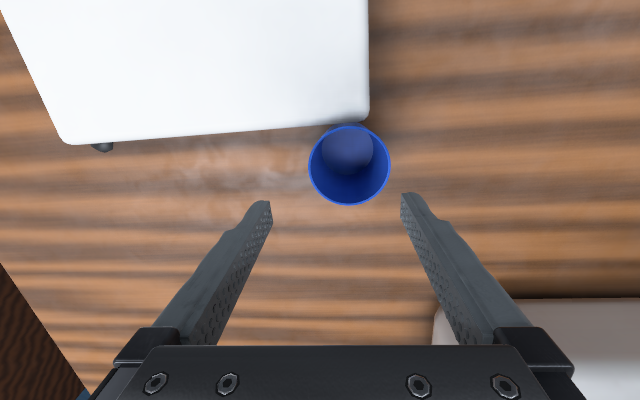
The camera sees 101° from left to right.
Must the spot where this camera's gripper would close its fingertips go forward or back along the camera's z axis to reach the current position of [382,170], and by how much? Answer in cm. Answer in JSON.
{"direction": "forward", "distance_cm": 6.6}

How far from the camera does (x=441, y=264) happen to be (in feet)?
0.320

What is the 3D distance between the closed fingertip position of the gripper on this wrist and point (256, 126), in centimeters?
12.0

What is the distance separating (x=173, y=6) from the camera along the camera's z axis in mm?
204

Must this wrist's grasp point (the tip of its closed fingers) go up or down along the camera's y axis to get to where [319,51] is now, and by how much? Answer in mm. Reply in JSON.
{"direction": "up", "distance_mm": 122}

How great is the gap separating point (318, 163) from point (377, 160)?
2.25 inches

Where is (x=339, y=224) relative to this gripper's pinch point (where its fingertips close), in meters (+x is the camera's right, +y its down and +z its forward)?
(0.015, 0.025, 0.158)

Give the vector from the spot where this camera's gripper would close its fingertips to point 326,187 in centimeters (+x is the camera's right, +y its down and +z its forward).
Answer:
(-0.3, -1.7, 7.8)

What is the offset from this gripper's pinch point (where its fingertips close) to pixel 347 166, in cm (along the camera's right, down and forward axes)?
(2.0, -4.2, 11.9)

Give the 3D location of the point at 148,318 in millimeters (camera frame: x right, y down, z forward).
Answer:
(-270, 187, 418)

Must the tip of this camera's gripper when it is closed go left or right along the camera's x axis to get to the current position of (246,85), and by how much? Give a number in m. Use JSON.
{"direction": "left", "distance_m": 0.071}

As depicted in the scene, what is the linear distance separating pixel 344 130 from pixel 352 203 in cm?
8.4

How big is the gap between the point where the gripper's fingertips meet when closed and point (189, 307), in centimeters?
10.1

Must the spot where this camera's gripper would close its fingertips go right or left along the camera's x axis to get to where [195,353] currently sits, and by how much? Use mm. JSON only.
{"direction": "left", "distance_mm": 37}

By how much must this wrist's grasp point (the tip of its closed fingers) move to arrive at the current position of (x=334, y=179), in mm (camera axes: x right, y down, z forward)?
(6, -26, 104)

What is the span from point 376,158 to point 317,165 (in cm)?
5.9

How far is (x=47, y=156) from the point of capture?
318 mm

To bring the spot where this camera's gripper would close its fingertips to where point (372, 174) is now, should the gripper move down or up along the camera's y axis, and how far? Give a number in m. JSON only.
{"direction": "up", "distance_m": 0.030}

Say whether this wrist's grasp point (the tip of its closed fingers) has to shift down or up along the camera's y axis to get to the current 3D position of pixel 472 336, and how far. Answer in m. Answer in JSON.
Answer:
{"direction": "down", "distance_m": 0.033}

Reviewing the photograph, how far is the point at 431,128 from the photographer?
27.3cm
